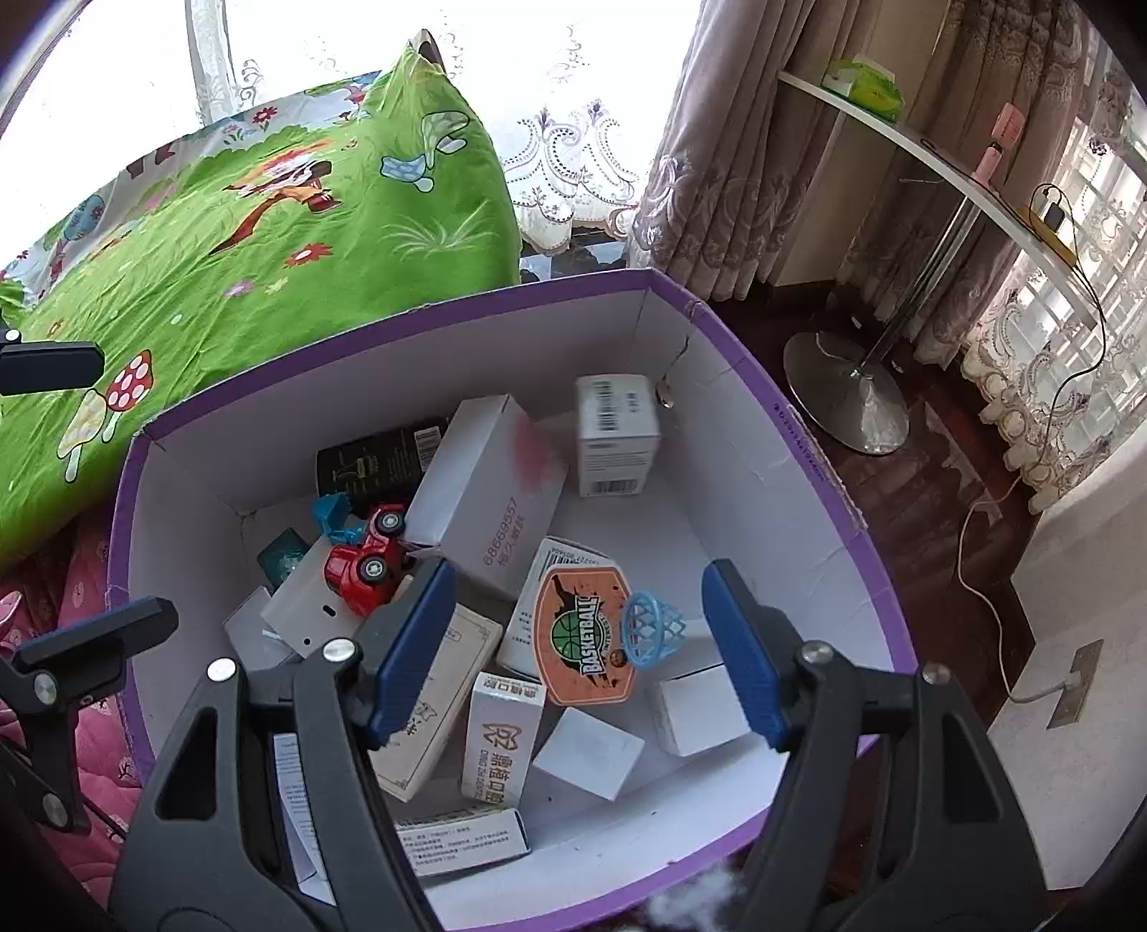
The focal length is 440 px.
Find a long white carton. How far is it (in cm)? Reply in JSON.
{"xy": [494, 495], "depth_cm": 20.8}
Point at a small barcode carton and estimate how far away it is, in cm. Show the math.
Location: (617, 438)
Edge pixels: (576, 436), (660, 434)
Apparent span = √((660 - 576)² + (436 - 434)²) = 84 px
Actual span ≈ 4.0 cm
Depth = focal length × actual span / apparent span = 440 × 4.0 / 84 = 21.0 cm
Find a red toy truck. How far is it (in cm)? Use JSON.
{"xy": [365, 567], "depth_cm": 17.1}
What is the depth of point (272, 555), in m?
0.202
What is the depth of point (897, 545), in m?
0.888
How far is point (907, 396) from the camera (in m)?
1.176
